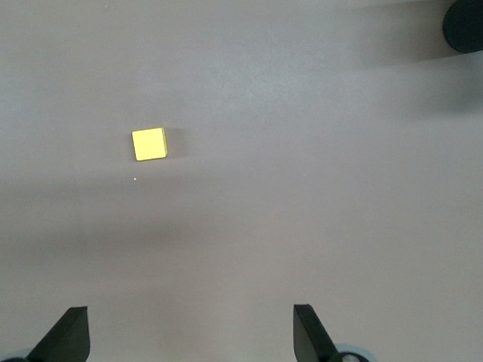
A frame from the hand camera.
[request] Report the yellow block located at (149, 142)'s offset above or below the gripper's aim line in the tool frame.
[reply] up: 8.1 centimeters
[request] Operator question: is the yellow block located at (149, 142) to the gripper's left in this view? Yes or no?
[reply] yes
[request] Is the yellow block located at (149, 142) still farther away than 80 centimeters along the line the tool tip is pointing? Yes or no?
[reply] no
